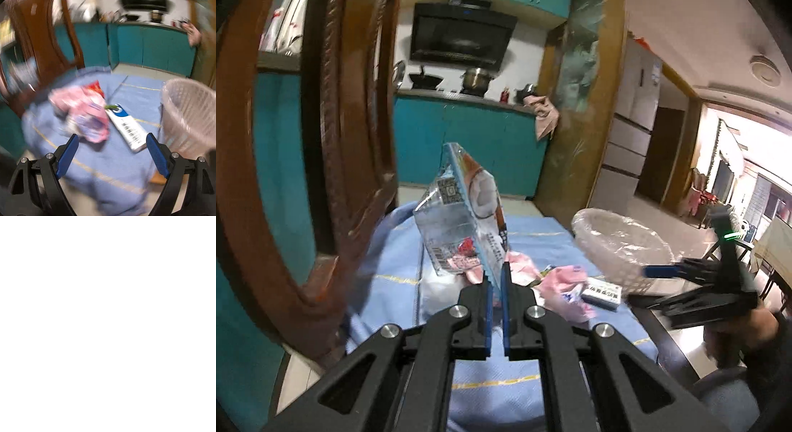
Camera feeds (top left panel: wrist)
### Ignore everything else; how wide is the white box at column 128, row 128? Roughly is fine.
4 centimeters

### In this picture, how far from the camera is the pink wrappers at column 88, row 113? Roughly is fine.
20 centimeters

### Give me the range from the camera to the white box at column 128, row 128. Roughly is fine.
21 centimeters

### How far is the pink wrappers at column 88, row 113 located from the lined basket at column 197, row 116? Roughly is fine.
43 centimeters

